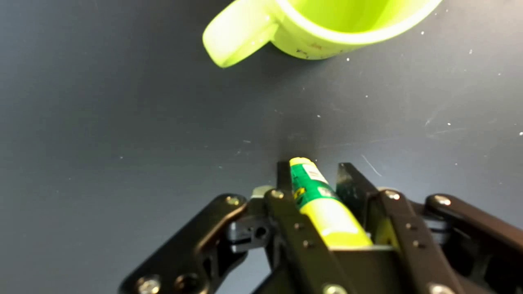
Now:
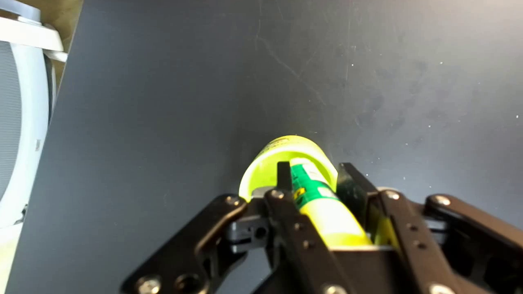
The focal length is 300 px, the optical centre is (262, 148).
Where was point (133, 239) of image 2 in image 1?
[15, 57]
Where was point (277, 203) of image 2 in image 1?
on the gripper
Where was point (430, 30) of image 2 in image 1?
out of view
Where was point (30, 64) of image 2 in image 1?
out of view
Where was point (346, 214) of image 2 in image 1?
moved
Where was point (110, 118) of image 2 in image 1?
out of view
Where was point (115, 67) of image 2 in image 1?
out of view
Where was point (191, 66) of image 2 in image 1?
out of view
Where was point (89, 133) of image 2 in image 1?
out of view
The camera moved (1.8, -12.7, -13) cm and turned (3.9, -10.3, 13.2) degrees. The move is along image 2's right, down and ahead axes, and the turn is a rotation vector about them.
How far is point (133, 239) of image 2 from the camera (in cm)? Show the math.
Match in image 1: (15, 57)
Lens distortion: small
Corrected for the turn = (15, 57) rotated by (-3.9, 10.3, -13.2) degrees = (87, 133)
Shift in y = 133 − 239 = -106 px
Pixels from centre = 133 − 148 = -15 px
Depth = (focal length × move down − pixels from centre × move ahead) ÷ shift = (300 × (-12.7) − (-15) × (-13)) ÷ (-106) = (-3810 − 195) ÷ (-106) = -4005 ÷ (-106) = 37.8 cm
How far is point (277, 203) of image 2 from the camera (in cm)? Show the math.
Match in image 1: it moves with the camera, so can't triangulate
Depth by eye ≈ 11.9 cm
